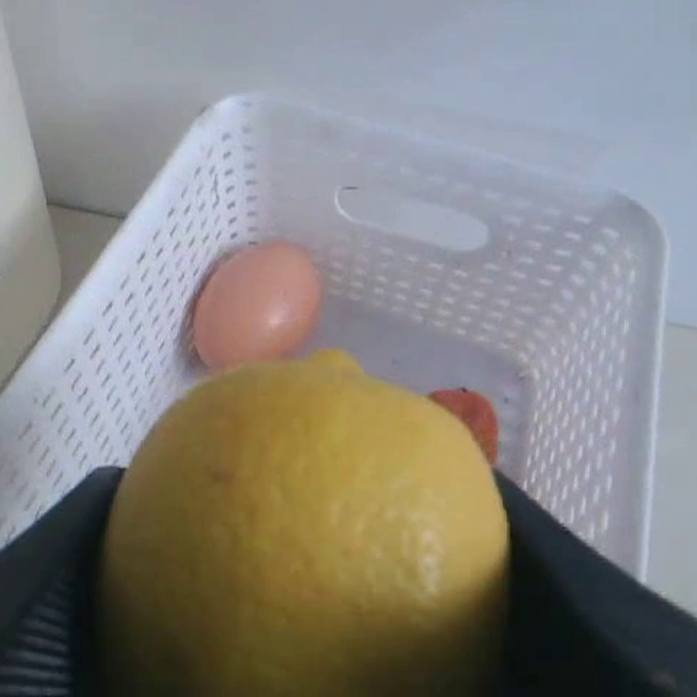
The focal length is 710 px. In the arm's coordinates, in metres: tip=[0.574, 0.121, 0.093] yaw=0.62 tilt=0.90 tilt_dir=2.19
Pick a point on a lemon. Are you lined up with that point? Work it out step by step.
Lemon: pixel (310, 494)
Spot straight below the gripper: (301, 522)
Gap right in the image ≈ -0.001 m
Gap up in the image ≈ -0.008 m (as if seen from straight overhead; perspective puts the point's pixel above the landing spot)
Image right, in the arm's axes = (cos(yaw), sin(yaw)) = (cos(0.62), sin(0.62)) = (0.814, 0.581)
Image up, in the arm's axes = (-sin(yaw), cos(yaw)) = (-0.581, 0.814)
Move = gap right × image right + gap up × image up = -0.001 × (0.814, 0.581) + (-0.008) × (-0.581, 0.814) = (0.004, -0.007) m
Target = tip + move = (0.574, 0.121) + (0.004, -0.007) = (0.578, 0.114) m
Length of the move = √(0.004² + (-0.007)²) = 0.008 m
Lined up (within 0.02 m)? 0.008 < 0.02, so yes
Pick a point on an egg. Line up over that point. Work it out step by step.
Egg: pixel (256, 301)
Spot straight below the gripper: (301, 522)
Gap right in the image ≈ -0.013 m
Gap up in the image ≈ 0.103 m
Image right, in the arm's axes = (cos(yaw), sin(yaw)) = (cos(0.62), sin(0.62)) = (0.814, 0.581)
Image up, in the arm's axes = (-sin(yaw), cos(yaw)) = (-0.581, 0.814)
Move = gap right × image right + gap up × image up = -0.013 × (0.814, 0.581) + 0.103 × (-0.581, 0.814) = (-0.070, 0.076) m
Target = tip + move = (0.574, 0.121) + (-0.070, 0.076) = (0.504, 0.197) m
Length of the move = √((-0.070)² + 0.076²) = 0.103 m
Lined up before the move (within 0.02 m)? 0.103 ≥ 0.02, so no
